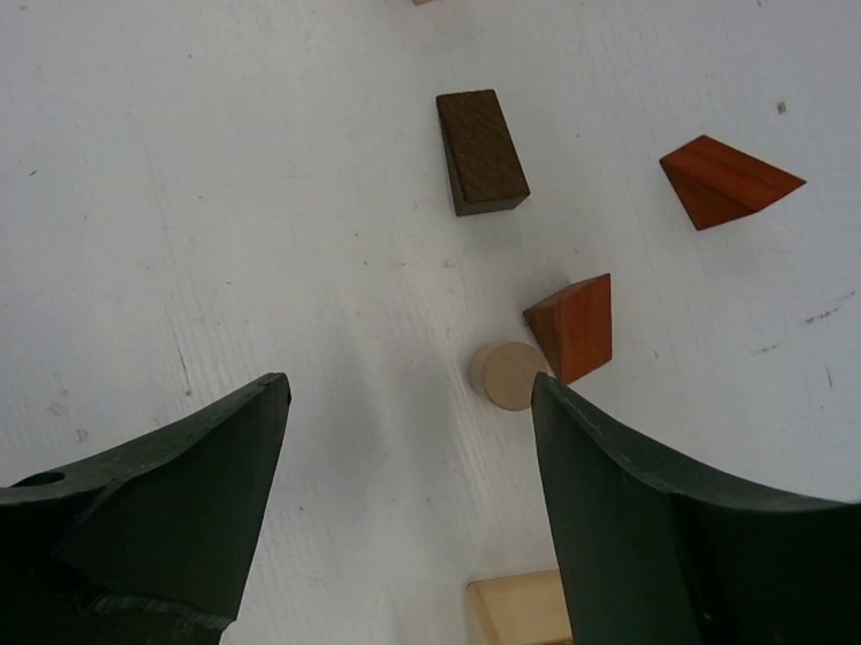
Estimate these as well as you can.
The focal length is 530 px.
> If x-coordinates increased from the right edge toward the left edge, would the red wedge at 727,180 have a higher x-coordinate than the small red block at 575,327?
no
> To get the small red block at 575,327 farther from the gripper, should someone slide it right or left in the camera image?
right
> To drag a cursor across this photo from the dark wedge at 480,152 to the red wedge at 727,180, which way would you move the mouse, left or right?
right
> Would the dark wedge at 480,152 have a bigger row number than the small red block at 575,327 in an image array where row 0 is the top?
no
